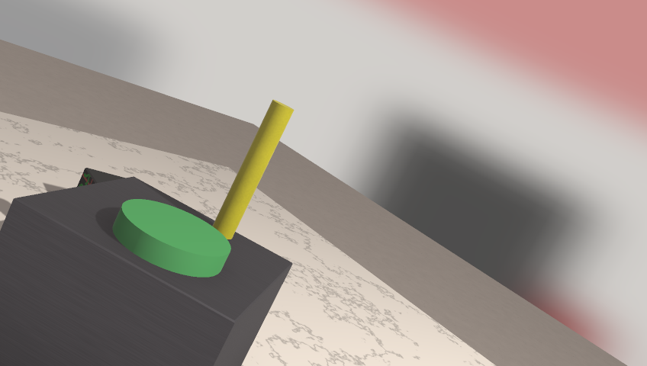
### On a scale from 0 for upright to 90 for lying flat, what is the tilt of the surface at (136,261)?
88 degrees.

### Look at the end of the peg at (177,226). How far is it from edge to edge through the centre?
42 millimetres.

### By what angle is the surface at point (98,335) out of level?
90 degrees.

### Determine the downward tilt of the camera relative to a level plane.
9 degrees.

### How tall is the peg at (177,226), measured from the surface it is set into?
8 millimetres.

